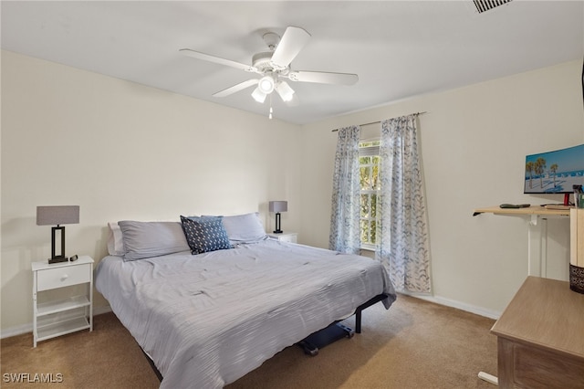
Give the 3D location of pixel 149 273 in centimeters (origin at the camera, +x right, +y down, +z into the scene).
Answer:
(-116, 64, 215)

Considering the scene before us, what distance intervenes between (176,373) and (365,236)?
331 centimetres

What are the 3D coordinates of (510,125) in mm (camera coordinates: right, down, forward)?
(2259, -712, 2740)

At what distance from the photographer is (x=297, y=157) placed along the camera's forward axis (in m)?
4.83

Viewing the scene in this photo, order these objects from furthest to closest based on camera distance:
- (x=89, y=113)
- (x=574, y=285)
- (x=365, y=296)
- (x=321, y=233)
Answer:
(x=321, y=233)
(x=89, y=113)
(x=365, y=296)
(x=574, y=285)

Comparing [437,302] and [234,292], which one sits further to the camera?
[437,302]

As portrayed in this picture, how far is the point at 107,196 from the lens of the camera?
2.86m

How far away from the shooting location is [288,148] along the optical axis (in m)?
4.70

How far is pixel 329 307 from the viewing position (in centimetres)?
194

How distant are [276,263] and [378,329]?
1.17 metres

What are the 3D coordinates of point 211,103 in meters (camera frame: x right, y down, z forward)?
(-1.12, -1.26, 3.68)

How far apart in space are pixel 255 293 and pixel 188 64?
221 cm

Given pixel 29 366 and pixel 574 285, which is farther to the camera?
pixel 29 366

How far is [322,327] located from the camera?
1858 mm

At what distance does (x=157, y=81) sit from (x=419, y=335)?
375 cm

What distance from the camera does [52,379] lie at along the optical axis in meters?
1.82

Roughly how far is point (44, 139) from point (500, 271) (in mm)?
4735

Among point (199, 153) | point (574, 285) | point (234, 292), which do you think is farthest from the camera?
point (199, 153)

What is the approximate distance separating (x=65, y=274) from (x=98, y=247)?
1.64 ft

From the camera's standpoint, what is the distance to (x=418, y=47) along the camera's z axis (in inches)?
87.7

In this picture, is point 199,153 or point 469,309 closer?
point 469,309

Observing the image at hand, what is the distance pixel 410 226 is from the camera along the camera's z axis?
335 cm

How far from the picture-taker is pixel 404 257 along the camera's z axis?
133 inches
